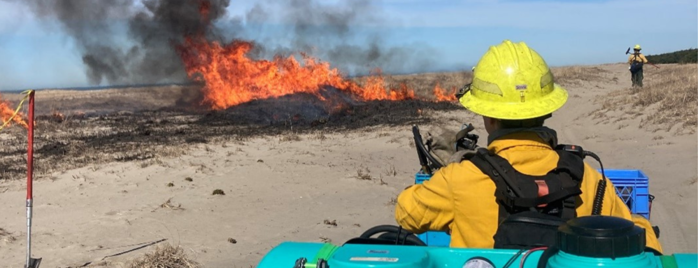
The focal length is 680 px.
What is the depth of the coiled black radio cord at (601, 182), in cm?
241.6
